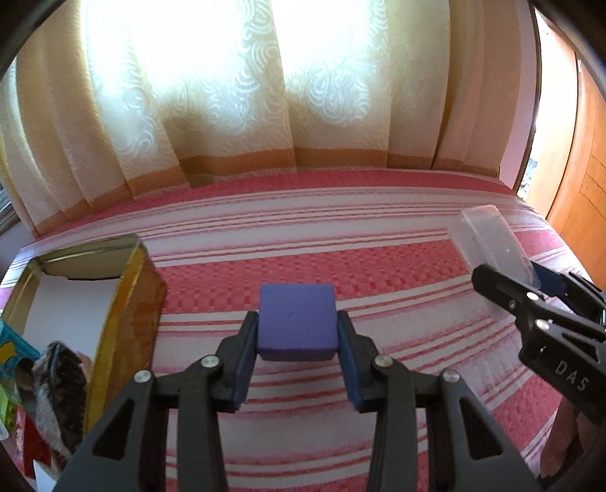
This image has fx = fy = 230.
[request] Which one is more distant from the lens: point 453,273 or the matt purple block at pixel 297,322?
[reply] point 453,273
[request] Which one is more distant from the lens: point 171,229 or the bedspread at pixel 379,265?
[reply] point 171,229
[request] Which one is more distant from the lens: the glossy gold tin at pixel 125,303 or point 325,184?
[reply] point 325,184
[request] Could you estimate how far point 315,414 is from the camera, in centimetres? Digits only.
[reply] 10.7
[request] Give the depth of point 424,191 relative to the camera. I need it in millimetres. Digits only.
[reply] 287
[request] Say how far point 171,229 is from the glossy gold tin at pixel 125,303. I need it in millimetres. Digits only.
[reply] 140
